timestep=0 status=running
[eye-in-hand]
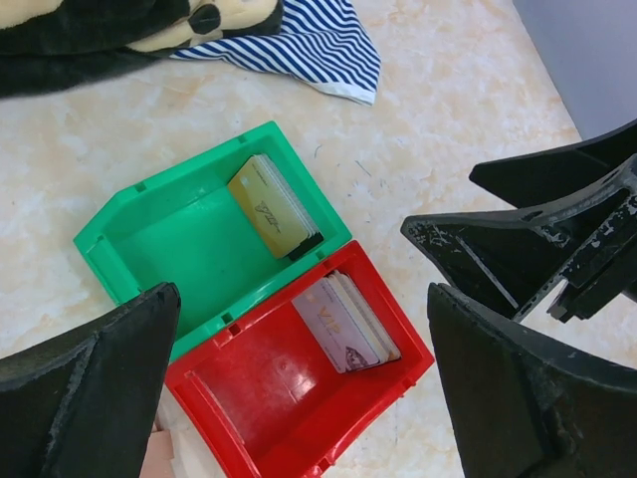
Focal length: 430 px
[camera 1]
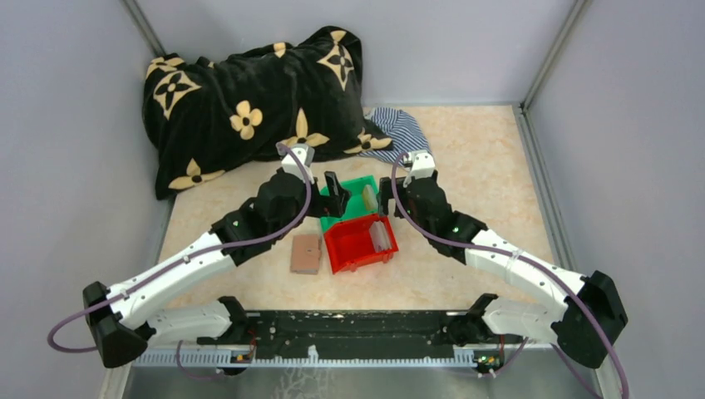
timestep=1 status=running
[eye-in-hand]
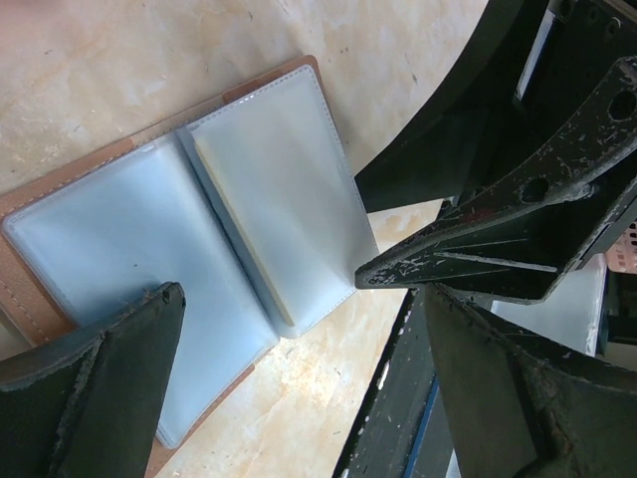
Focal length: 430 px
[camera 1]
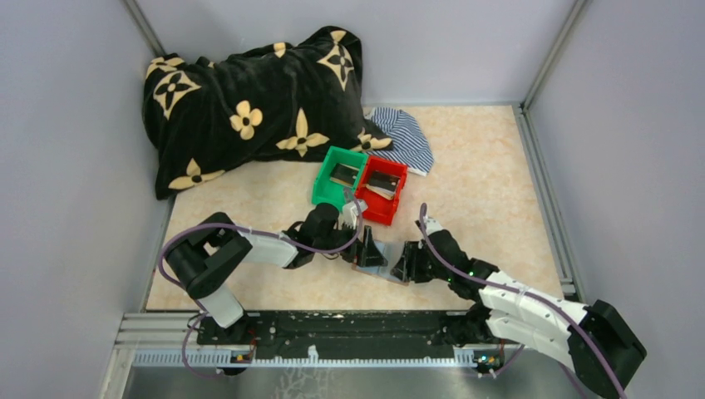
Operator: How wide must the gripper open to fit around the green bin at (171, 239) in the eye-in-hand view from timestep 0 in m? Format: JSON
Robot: {"result_m": 0.120}
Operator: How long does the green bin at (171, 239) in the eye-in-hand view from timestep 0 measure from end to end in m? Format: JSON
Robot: {"result_m": 0.182}
